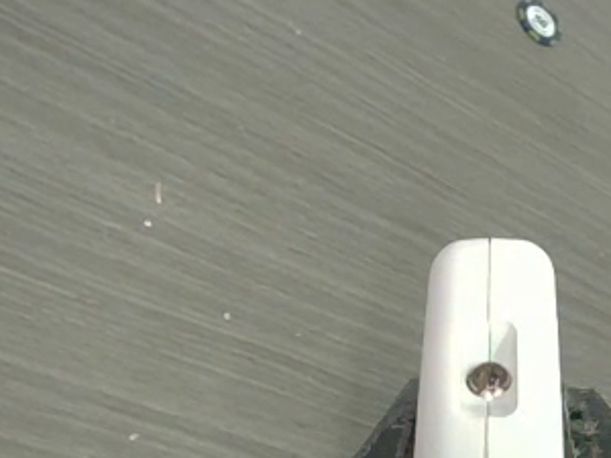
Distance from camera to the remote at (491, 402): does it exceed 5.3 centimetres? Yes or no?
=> Yes.
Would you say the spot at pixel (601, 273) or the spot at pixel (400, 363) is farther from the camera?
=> Of the spot at pixel (601, 273) and the spot at pixel (400, 363), the one sitting further away is the spot at pixel (601, 273).
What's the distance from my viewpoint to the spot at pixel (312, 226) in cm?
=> The spot at pixel (312, 226) lies at roughly 48.2 centimetres from the camera.
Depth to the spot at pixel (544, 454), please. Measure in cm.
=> The camera is separated from the spot at pixel (544, 454) by 9.6 centimetres.
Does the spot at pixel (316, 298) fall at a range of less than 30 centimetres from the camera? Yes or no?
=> No.
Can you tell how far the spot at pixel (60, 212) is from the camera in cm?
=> The photo places the spot at pixel (60, 212) at a depth of 42.8 centimetres.
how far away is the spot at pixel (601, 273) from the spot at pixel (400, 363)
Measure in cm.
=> The spot at pixel (601, 273) lies at a distance from the spot at pixel (400, 363) of about 18.3 centimetres.
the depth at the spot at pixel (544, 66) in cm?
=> The spot at pixel (544, 66) is at a depth of 63.3 centimetres.
